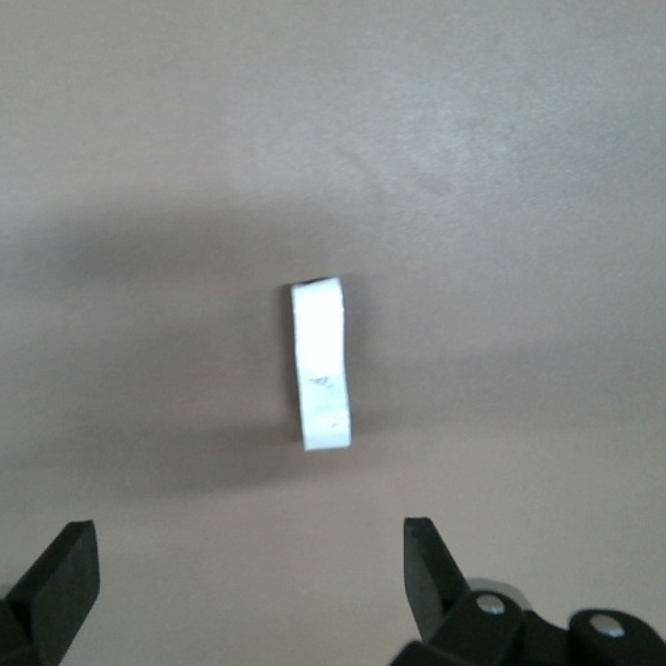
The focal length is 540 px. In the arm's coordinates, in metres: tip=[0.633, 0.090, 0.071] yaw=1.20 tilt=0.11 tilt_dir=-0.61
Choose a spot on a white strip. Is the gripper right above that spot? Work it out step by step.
White strip: at (318, 305)
Going straight down, the gripper lands at: (264, 432)
Offset right in the picture ≈ 0.023 m
Offset up in the picture ≈ 0.057 m
Picture right, in the arm's axes = (cos(yaw), sin(yaw)) = (cos(1.20), sin(1.20)) = (0.362, 0.932)
Picture up, in the arm's axes = (-sin(yaw), cos(yaw)) = (-0.932, 0.362)
Move = offset right · picture right + offset up · picture up = 0.023 · (0.362, 0.932) + 0.057 · (-0.932, 0.362) = (-0.045, 0.042) m
Target = tip + move = (0.633, 0.090) + (-0.045, 0.042) = (0.588, 0.132) m
Distance to move = √((-0.045)² + 0.042²) = 0.062 m
Lined up (within 0.02 m)? 0.062 ≥ 0.02, so no
